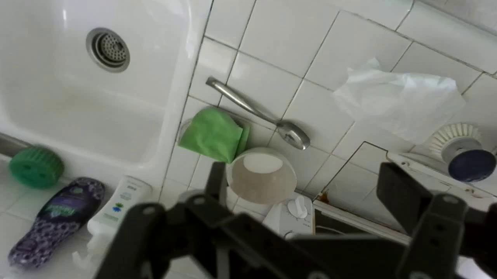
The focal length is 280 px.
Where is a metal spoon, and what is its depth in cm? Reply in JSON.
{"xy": [292, 134], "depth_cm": 49.0}
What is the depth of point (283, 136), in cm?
50.5
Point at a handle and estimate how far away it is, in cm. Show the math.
Location: (212, 82)
Opposite edges: (207, 79), (276, 124)
Apparent size = √((276 - 207)² + (124 - 79)²) = 82 px
Physical size ≈ 13.9 cm
Distance = focal length × physical size / apparent size = 280 × 13.9 / 82 = 47.5 cm
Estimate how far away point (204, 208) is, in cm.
11.0
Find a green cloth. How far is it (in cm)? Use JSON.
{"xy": [211, 136], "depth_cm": 52.0}
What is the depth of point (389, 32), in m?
0.39
